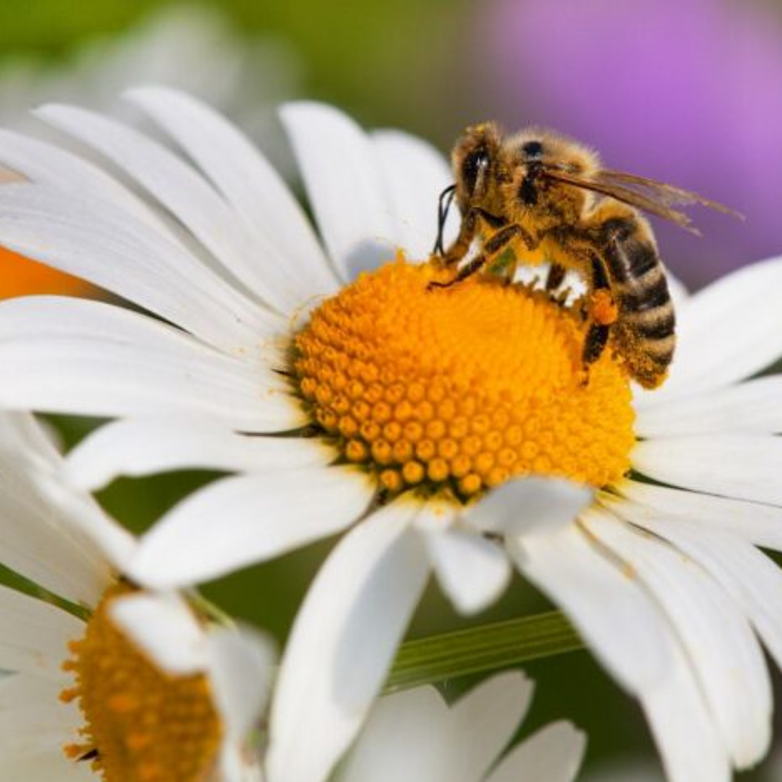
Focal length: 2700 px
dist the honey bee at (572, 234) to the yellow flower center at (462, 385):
1.7 cm.
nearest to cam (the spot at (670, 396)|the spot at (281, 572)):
The spot at (670, 396).
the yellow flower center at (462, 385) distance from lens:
11.1 cm.
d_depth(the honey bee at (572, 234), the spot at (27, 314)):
2.5 cm.
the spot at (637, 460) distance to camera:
11.8 cm.
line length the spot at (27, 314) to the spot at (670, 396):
3.5 cm.
